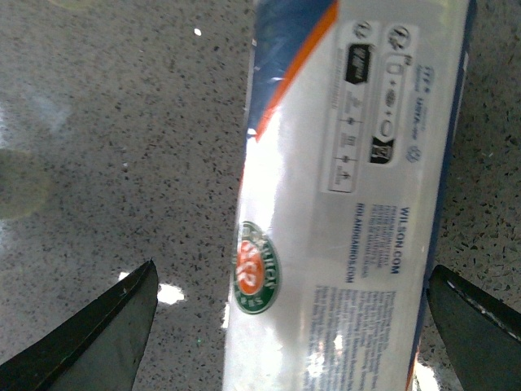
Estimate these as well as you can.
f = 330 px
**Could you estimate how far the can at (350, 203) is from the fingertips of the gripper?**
roughly 1.3 inches

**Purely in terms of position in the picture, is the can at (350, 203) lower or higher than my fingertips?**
higher

